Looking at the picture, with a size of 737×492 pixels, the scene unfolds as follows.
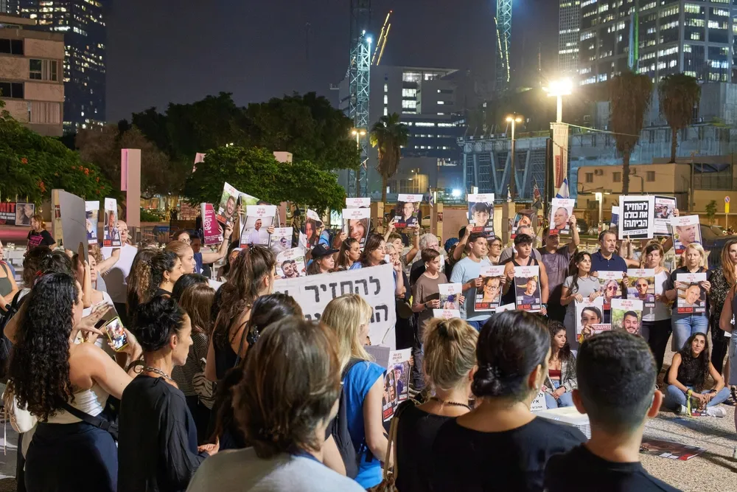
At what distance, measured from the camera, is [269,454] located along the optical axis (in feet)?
7.11

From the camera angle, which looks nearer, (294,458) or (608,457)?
(294,458)

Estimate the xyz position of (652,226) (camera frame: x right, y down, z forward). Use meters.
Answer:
(3.94, -0.28, 11.10)

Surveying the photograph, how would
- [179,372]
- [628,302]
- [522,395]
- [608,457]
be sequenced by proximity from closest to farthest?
[608,457] → [522,395] → [179,372] → [628,302]

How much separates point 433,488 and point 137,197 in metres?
19.3

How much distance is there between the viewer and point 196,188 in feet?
154

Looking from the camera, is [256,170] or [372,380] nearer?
[372,380]

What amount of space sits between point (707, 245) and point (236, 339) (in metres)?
19.3

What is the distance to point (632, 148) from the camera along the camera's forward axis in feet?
210

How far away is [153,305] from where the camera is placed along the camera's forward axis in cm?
398

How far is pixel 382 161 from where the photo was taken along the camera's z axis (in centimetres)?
6400

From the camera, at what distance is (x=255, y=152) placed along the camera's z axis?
141 ft

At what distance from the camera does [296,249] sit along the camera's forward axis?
1004 cm

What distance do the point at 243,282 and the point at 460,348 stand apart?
2.05 meters

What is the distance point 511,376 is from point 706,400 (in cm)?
654

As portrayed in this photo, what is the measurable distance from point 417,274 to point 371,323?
10.7 ft

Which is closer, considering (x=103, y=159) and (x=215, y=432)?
(x=215, y=432)

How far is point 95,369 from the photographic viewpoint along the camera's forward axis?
4.02m

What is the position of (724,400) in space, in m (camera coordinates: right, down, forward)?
(4.02, 1.74, 9.04)

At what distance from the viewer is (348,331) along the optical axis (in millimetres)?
4367

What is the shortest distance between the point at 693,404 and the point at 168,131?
63.0 meters

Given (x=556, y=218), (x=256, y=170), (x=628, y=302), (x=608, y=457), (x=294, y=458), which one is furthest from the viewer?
(x=256, y=170)

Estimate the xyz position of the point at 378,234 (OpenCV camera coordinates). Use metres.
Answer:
(0.11, -0.12, 8.96)
